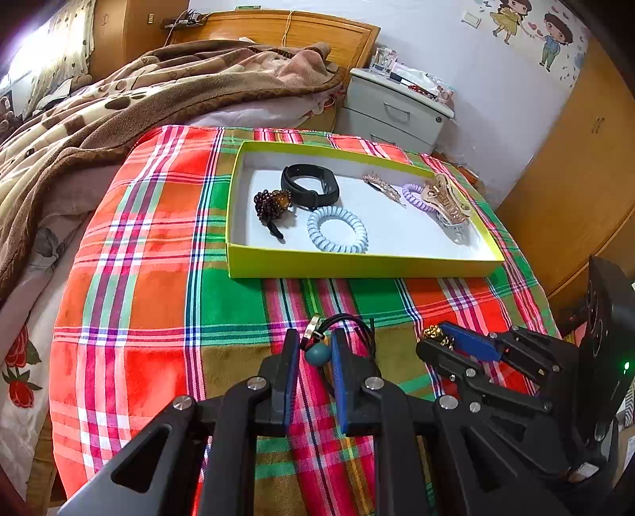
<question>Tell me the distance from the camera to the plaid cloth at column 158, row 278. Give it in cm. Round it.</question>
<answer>15 cm</answer>
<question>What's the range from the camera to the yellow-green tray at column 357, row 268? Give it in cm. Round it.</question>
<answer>18 cm</answer>
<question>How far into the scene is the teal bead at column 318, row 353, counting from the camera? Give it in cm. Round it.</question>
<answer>12 cm</answer>
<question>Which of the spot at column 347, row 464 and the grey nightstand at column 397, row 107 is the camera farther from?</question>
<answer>the grey nightstand at column 397, row 107</answer>
